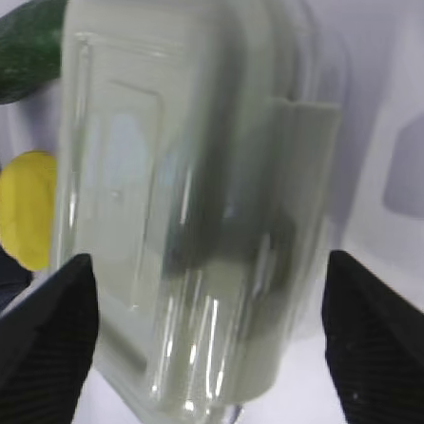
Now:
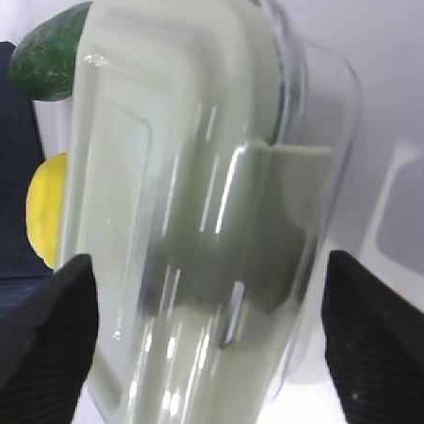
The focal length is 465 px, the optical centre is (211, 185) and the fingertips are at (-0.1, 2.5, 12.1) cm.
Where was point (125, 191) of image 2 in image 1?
[135, 164]
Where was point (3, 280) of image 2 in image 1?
out of view
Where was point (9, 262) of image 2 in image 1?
out of view
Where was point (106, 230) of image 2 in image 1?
[114, 208]
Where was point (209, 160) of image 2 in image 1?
[233, 120]
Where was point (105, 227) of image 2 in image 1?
[111, 205]
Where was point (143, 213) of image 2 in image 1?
[159, 181]
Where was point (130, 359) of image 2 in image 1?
[156, 326]
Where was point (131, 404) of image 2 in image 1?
[164, 363]
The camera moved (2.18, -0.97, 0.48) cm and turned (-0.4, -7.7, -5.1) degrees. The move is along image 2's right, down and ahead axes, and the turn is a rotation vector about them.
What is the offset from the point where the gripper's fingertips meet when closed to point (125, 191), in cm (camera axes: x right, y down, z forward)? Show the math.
Same point in image 1: (135, 164)
Lens distortion: small
With the camera's turn undone = (135, 164) rotated by (0.4, 7.7, 5.1) degrees = (200, 157)
Disparity in x = 200 - 125 = 75 px
Pixels from centre = 200 - 211 = -11 px
Depth = (focal length × move right - pixels from centre × move ahead) / disparity = (465 × 2.18 - (-11) × 0.48) / 75 = (1013.7 - (-5.28)) / 75 = 1018.98 / 75 = 13.6 cm
Right of the camera = (x - centre x) × depth / focal length = (125 - 211) × 13.6 / 465 = -2.5 cm
Down from the camera = (y - centre y) × depth / focal length = (191 - 185) × 13.6 / 465 = 0.2 cm
From the fingertips = (right, down, depth) - fingertips = (-2.5, 0.2, 13.6) - (-0.1, 2.5, 12.1) = (-2.4, -2.3, 1.5) cm
Between the fingers? no
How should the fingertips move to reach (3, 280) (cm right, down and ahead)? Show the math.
Same point in image 1: out of view, so can't triangulate
Depth ≈ 33.6 cm
Right of the camera = (x - centre x) × depth / focal length = (3 - 211) × 33.6 / 465 = -15.0 cm
Down from the camera = (y - centre y) × depth / focal length = (280 - 185) × 33.6 / 465 = 6.9 cm
From the fingertips = (right, down, depth) - fingertips = (-15.0, 6.9, 33.6) - (-0.1, 2.5, 12.1) = (-14.9, 4.4, 21.5) cm
Between the fingers? no
